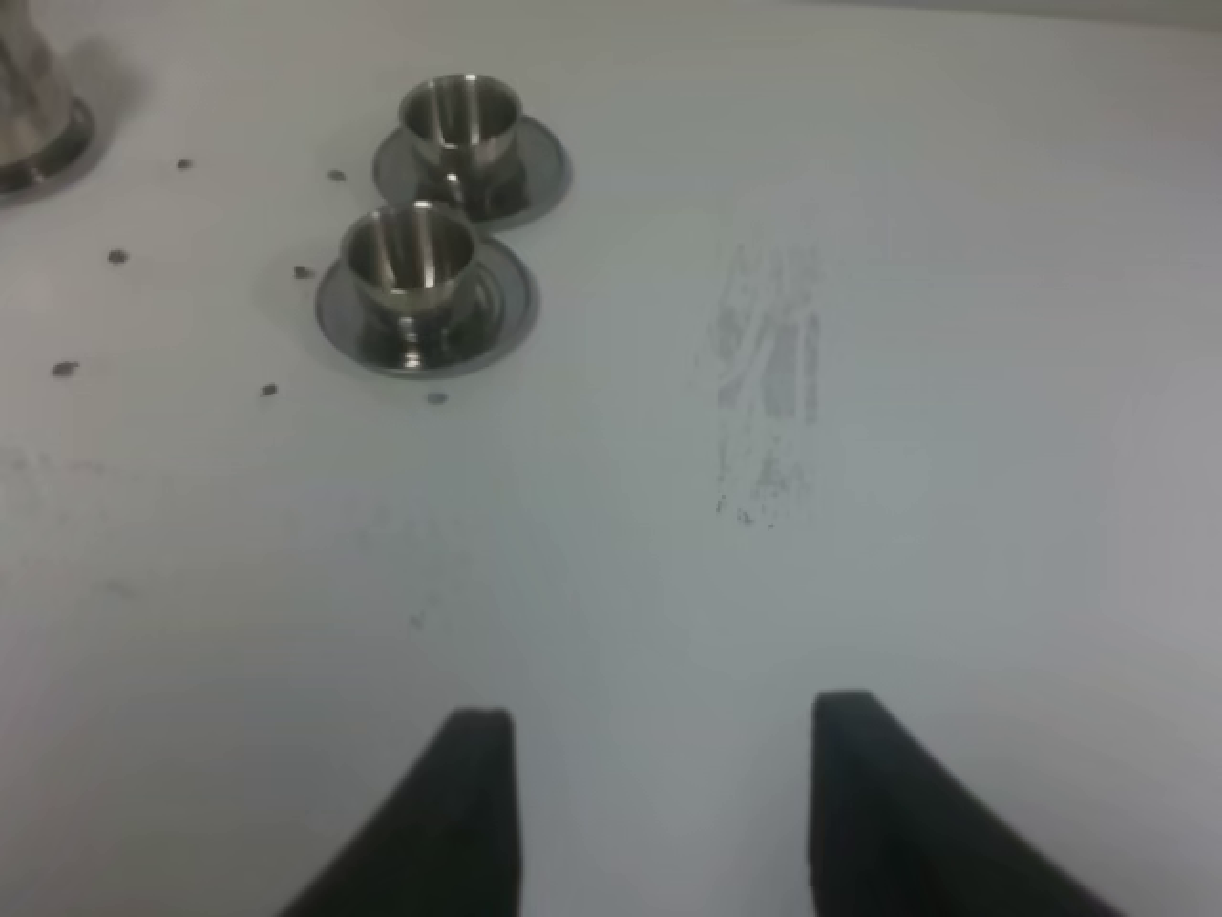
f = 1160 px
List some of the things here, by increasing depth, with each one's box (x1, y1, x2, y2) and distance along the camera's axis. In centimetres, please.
- stainless steel cup: [342, 201, 479, 342], 51.4 cm
- stainless steel saucer: [315, 239, 537, 378], 52.0 cm
- stainless steel cup: [0, 0, 88, 193], 56.9 cm
- stainless steel cup: [399, 75, 523, 206], 57.6 cm
- stainless steel saucer: [372, 117, 571, 231], 58.1 cm

